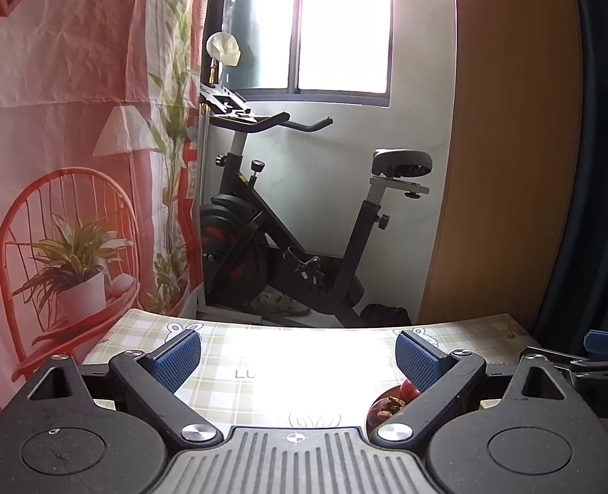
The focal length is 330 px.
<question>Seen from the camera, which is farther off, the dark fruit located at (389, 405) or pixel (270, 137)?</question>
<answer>Pixel (270, 137).</answer>
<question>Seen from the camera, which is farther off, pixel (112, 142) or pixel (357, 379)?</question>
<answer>Pixel (112, 142).</answer>
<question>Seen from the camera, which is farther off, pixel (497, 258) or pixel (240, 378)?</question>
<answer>Pixel (497, 258).</answer>
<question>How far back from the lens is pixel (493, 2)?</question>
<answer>19.8 inches.</answer>
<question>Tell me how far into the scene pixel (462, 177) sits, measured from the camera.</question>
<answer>26.2 inches.</answer>
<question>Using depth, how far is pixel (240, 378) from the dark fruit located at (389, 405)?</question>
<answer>9.3 inches.</answer>
